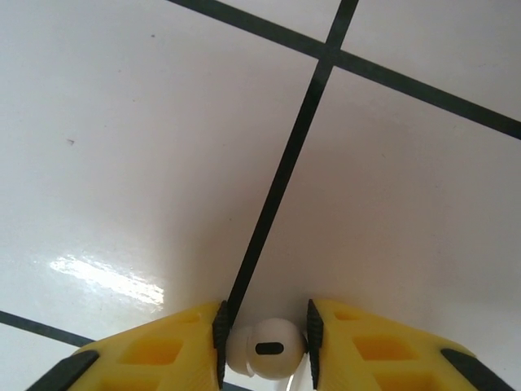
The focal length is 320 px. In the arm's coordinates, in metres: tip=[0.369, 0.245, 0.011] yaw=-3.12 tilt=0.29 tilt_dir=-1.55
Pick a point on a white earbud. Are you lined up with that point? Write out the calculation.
White earbud: at (267, 349)
Spot straight below the gripper: (267, 317)
Gap right in the picture ≈ 0.000 m
Gap up in the picture ≈ -0.005 m
Picture right, in the arm's axes = (cos(yaw), sin(yaw)) = (cos(-3.12), sin(-3.12)) = (-1.000, -0.022)
Picture up, in the arm's axes = (-sin(yaw), cos(yaw)) = (0.022, -1.000)
Move = gap right × picture right + gap up × picture up = 0.000 × (-1.000, -0.022) + (-0.005) × (0.022, -1.000) = (0.000, 0.005) m
New position = tip + move = (0.369, 0.245) + (0.000, 0.005) = (0.369, 0.250) m
Distance to move = √(0.000² + 0.005²) = 0.005 m
Lined up (within 0.02 m)? 0.005 < 0.02, so yes
